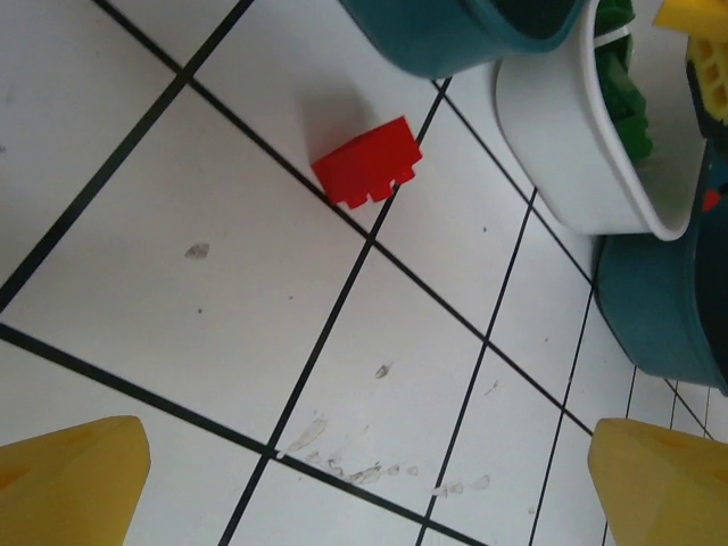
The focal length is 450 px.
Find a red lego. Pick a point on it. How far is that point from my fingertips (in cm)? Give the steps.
Where the fingertips would meet: at (368, 439), depth: about 9.4 cm
Red lego: at (367, 163), depth: about 17.0 cm
Ahead = object depth - fingertip depth = 17.0 - 9.4 = 7.6 cm
Right of the fingertips: about 0.1 cm
Down from the fingertips: about -7.7 cm
Total distance = sqrt(ahead^2 + right^2 + down^2) = sqrt(7.6^2 + 0.1^2 + (-7.7)^2) = 10.8 cm
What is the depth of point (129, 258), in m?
0.144
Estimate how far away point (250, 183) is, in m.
0.172
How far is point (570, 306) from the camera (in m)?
0.321
